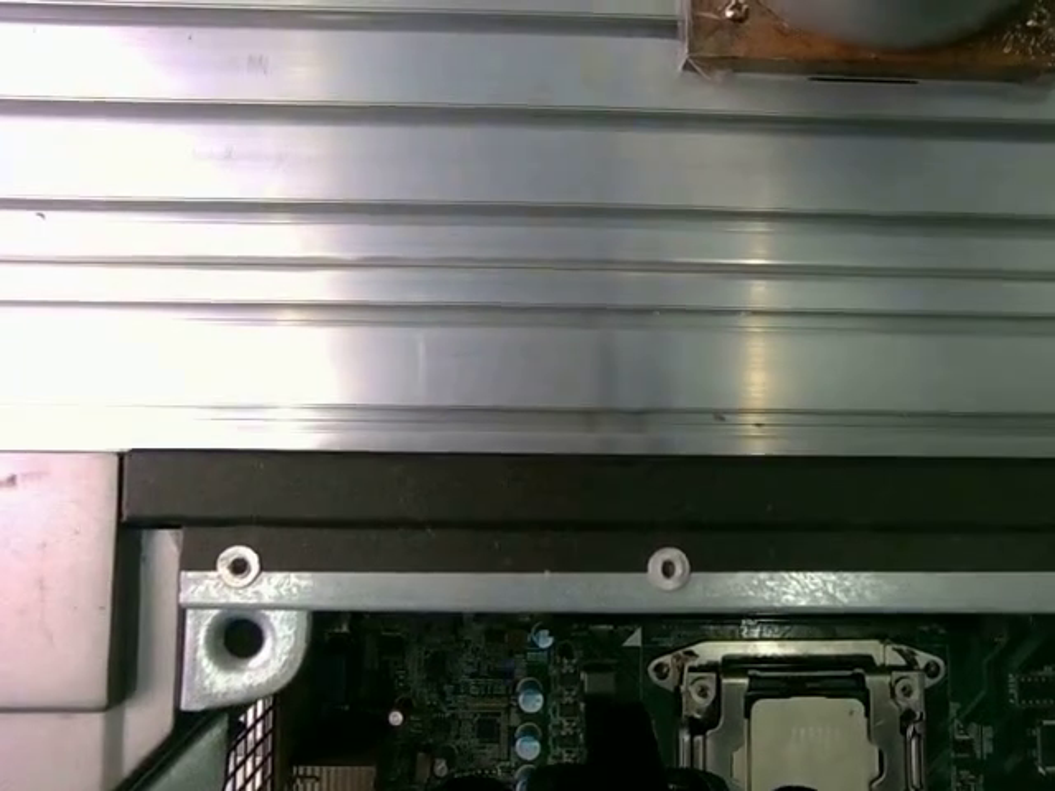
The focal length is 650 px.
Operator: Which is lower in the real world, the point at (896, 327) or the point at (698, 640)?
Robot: The point at (896, 327)
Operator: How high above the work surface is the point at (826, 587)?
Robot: 18.7 centimetres
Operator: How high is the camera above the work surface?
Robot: 25.9 centimetres
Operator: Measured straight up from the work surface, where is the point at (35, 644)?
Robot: 18.1 centimetres
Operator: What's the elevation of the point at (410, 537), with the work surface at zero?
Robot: 18.0 centimetres
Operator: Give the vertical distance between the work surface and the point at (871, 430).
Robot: 0.0 centimetres
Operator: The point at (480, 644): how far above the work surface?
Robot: 3.9 centimetres
